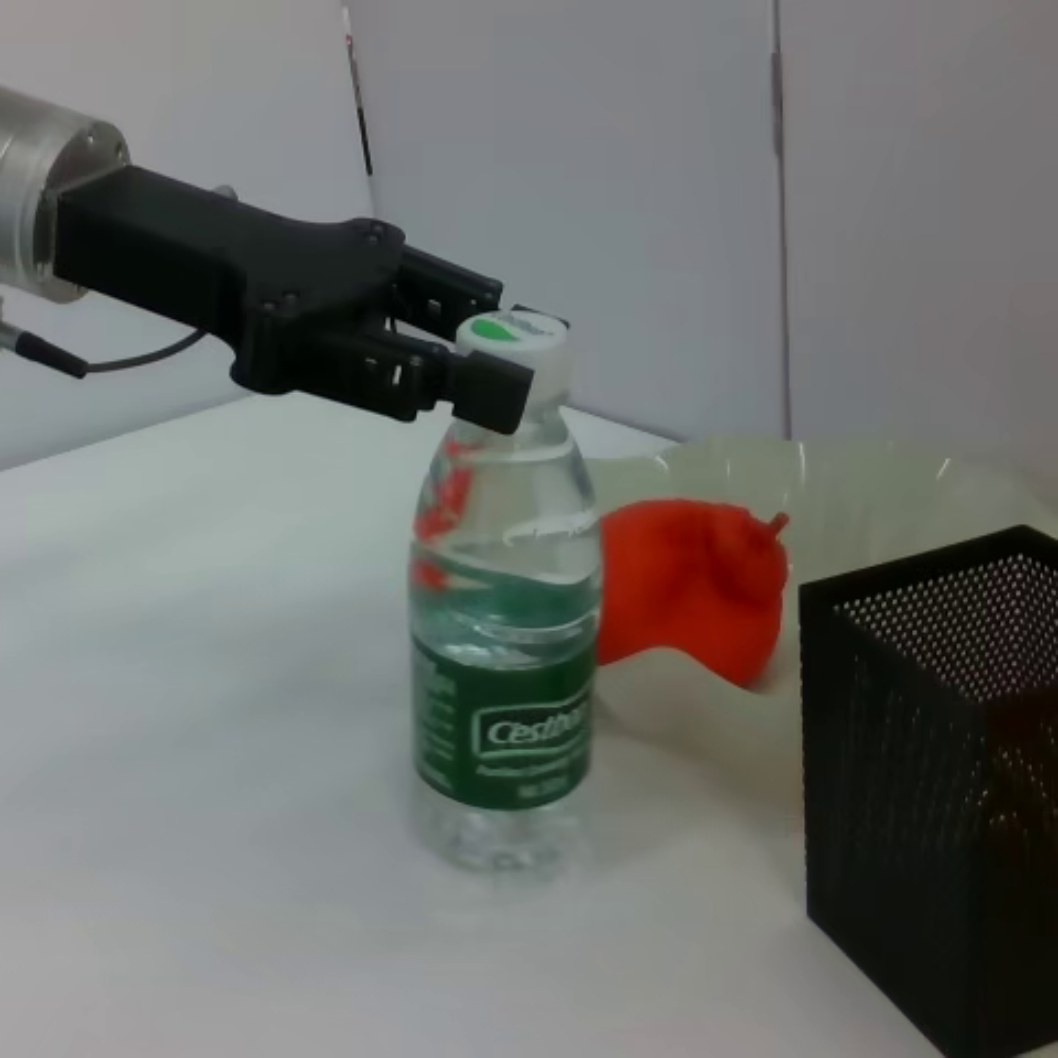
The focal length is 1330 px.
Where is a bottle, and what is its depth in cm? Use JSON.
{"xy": [508, 549], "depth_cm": 39.2}
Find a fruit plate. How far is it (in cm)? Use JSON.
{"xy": [865, 505], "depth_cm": 58.5}
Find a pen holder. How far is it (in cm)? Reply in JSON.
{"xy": [913, 904], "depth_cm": 34.9}
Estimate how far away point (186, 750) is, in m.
0.554
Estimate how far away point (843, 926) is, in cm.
38.7
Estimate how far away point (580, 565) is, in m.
0.398
